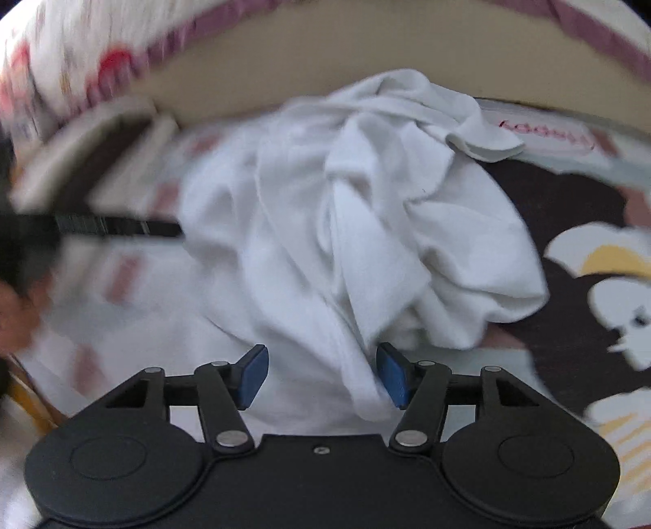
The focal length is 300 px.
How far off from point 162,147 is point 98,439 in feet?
1.616

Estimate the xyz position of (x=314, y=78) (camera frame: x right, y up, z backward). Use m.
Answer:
(-0.010, 0.303, -0.371)

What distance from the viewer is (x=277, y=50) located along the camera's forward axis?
33.5 centimetres

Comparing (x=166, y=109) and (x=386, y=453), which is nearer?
(x=386, y=453)

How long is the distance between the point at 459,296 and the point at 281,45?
1.348 ft

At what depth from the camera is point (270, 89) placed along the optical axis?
399mm

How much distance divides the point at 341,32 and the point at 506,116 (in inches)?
9.62

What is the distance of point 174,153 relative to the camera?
0.386m

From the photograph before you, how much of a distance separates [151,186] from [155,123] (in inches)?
8.02

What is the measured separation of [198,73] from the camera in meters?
0.380

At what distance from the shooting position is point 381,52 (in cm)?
31.1

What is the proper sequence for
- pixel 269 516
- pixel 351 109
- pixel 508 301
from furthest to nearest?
pixel 351 109 → pixel 508 301 → pixel 269 516

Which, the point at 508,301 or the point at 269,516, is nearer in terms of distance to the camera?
the point at 269,516

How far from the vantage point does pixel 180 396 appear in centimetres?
8.4

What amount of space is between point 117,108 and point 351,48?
397mm

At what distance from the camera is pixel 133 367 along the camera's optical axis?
0.687 feet

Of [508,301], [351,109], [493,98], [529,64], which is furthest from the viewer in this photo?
[493,98]

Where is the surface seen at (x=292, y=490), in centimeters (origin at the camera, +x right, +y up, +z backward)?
(-0.5, -3.6, -4.3)

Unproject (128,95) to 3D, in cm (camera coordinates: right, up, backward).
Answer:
(-35.5, 34.9, -38.8)

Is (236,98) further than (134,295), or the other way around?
(236,98)

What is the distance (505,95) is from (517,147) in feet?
0.500

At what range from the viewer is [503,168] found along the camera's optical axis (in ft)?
0.820

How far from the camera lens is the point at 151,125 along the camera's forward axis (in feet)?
1.428
